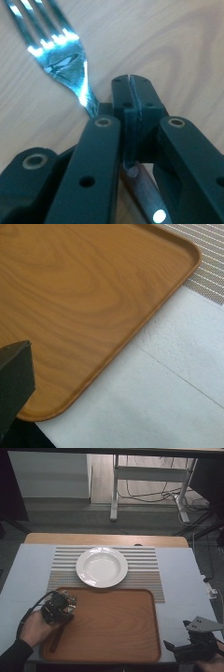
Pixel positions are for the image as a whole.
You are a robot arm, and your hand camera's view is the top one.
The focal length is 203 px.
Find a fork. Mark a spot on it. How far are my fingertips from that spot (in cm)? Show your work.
Where the fingertips would meet: at (123, 103), depth ≈ 10.8 cm
Fork: at (57, 51), depth ≈ 10.3 cm
Forward = object depth - fingertip depth = 10.3 - 10.8 = -0.5 cm
Right of the fingertips ≈ -3.4 cm
Down from the fingertips ≈ -2.6 cm
Distance = sqrt(forward^2 + right^2 + down^2) = sqrt((-0.5)^2 + (-3.4)^2 + (-2.6)^2) = 4.3 cm
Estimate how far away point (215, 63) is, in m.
0.115
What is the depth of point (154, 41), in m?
0.110
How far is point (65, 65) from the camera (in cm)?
10.4
